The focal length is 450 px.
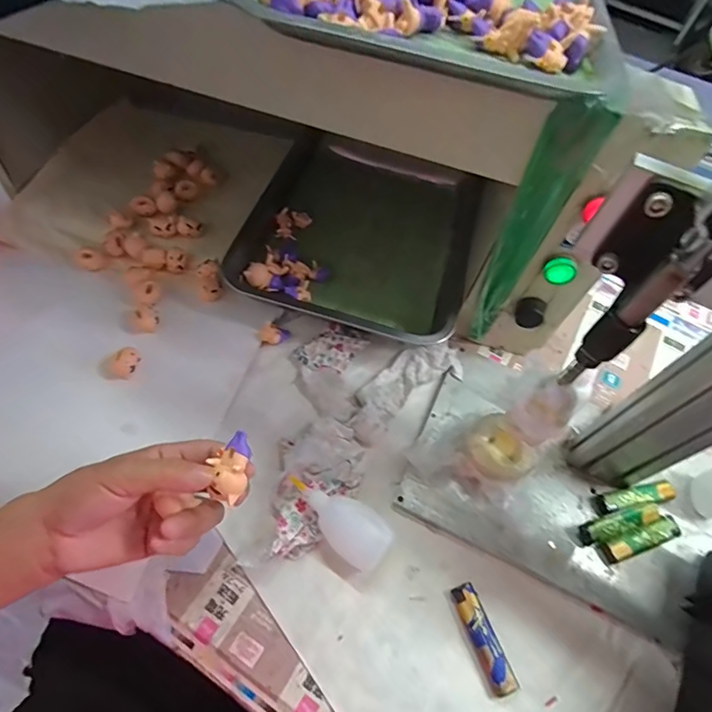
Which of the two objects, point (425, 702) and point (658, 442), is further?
point (658, 442)

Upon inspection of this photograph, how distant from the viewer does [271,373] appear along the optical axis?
18.80 inches

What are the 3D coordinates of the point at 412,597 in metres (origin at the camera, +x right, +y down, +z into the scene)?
(0.048, 0.205, 0.384)

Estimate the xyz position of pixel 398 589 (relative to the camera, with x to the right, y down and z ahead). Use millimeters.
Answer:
(36, 200, 386)

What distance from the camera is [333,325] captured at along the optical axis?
1.680 ft

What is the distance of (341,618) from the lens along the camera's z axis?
37.1 cm

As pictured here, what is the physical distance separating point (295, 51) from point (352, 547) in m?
0.406

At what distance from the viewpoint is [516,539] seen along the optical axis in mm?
413

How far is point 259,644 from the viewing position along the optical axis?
0.355 metres

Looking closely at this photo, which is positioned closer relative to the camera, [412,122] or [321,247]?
[412,122]

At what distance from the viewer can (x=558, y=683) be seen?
0.364 meters

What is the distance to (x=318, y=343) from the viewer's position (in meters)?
0.499

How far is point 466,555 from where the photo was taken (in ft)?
1.337

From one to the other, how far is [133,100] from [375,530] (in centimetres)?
68.1

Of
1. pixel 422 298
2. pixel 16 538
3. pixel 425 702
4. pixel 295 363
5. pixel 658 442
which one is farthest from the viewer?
pixel 422 298

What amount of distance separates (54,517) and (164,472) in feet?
0.226

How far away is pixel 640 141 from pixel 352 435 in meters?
0.332

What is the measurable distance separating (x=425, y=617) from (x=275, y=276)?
37.3cm

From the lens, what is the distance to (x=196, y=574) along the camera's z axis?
0.375 m

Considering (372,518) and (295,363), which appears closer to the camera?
(372,518)

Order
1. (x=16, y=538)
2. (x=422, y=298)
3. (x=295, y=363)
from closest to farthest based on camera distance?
(x=16, y=538) < (x=295, y=363) < (x=422, y=298)

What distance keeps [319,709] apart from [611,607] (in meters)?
0.262

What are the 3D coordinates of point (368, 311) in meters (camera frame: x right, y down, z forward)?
(0.014, -0.053, 0.527)
